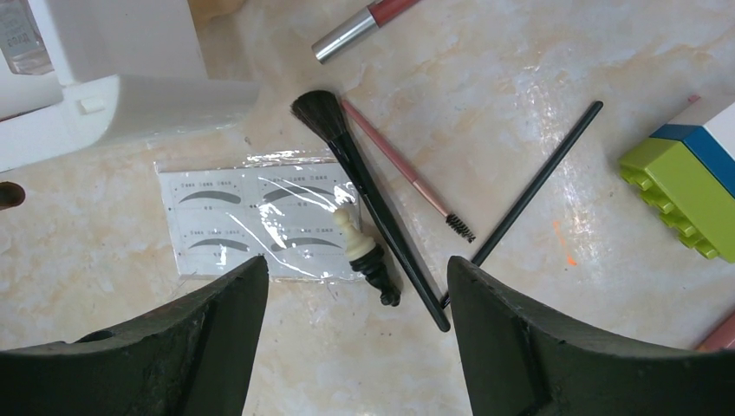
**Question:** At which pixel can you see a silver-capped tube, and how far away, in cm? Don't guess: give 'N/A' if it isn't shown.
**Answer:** column 364, row 22, 20.8 centimetres

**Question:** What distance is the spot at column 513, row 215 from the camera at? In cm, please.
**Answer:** 22.4 centimetres.

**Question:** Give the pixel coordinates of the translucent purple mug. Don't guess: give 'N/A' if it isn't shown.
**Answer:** N/A

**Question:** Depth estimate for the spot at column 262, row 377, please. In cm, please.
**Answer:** 30.5 centimetres.

